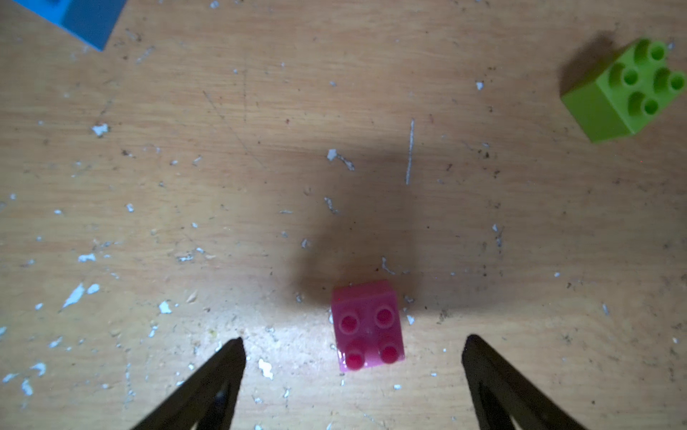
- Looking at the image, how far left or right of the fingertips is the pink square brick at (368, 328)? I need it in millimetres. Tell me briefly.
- Around 9 mm right.
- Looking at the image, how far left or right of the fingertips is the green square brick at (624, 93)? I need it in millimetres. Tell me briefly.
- Around 131 mm right.
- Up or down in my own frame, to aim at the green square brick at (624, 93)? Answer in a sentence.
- The gripper should go up.
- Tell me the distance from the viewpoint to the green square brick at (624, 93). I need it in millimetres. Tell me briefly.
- Depth: 114 mm.
